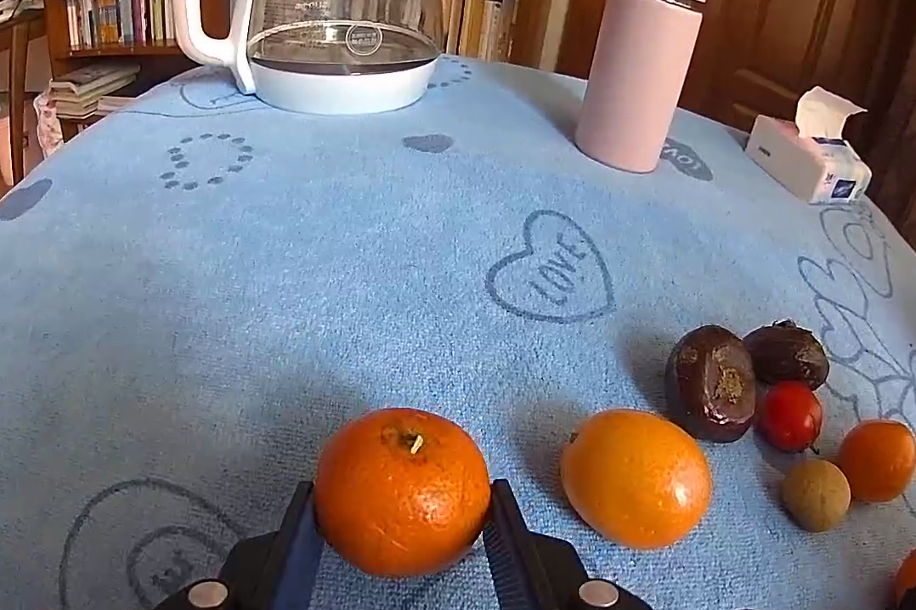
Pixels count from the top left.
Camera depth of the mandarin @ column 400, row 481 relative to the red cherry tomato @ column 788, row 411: closer.
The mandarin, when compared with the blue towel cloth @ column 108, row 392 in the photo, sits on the right.
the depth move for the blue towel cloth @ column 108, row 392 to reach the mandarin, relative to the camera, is closer
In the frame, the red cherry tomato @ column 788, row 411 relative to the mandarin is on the right.
